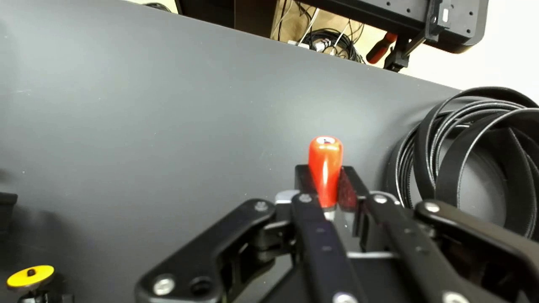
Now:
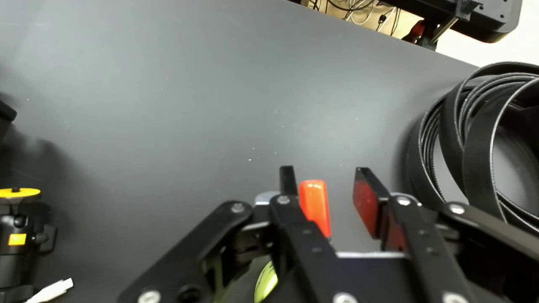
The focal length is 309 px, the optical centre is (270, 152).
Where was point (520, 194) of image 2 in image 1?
[486, 205]
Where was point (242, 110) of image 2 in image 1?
[231, 157]
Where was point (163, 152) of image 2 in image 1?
[161, 208]
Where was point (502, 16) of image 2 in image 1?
[468, 30]
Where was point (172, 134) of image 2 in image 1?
[167, 190]
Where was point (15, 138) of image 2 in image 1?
[18, 213]
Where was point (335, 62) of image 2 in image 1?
[314, 98]
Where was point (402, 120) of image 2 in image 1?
[380, 148]
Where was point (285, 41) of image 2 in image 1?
[264, 81]
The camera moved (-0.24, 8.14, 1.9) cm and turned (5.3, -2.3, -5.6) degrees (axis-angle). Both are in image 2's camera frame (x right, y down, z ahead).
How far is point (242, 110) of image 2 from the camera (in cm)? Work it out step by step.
Match in image 1: (231, 157)
Lens distortion: small
Without the rotation = (231, 157) rotated by (-5.3, 2.3, 5.6) degrees = (242, 182)
Disparity in y = 182 - 110 = 72 px
Pixels from centre = 182 - 152 = 30 px
Depth = (focal length * move down - pixels from centre * move ahead) / disparity = (309 * 8.14 - 30 * 1.9) / 72 = (2515.26 - 57) / 72 = 2458.26 / 72 = 34.1 cm
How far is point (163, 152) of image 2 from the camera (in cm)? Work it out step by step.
Match in image 1: (161, 208)
Lens distortion: small
Without the rotation = (161, 208) rotated by (-5.3, 2.3, 5.6) degrees = (166, 227)
Disparity in y = 227 - 152 = 75 px
Pixels from centre = 227 - 152 = 75 px
Depth = (focal length * move down - pixels from centre * move ahead) / disparity = (309 * 8.14 - 75 * 1.9) / 75 = (2515.26 - 142.5) / 75 = 2372.76 / 75 = 31.6 cm
